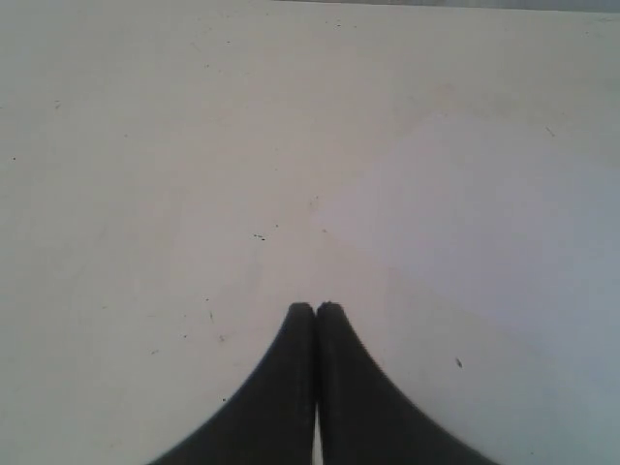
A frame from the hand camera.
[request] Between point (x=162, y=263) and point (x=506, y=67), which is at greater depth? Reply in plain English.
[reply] Of point (x=162, y=263) and point (x=506, y=67), the one sitting further away is point (x=506, y=67).
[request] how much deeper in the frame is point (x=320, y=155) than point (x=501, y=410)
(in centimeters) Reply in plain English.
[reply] How much farther point (x=320, y=155) is than point (x=501, y=410) from the camera: 15.9 centimetres.
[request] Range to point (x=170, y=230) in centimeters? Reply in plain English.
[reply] Point (x=170, y=230) has a depth from the camera of 31.9 centimetres.
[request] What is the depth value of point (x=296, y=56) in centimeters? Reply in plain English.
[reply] From the lens, point (x=296, y=56) is about 53.0 centimetres away.
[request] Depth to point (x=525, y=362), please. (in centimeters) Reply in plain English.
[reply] The camera's distance to point (x=525, y=362) comes out to 25.2 centimetres.
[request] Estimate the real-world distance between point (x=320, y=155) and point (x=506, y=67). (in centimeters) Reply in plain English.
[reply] Measured point to point, point (x=320, y=155) and point (x=506, y=67) are 27.5 centimetres apart.
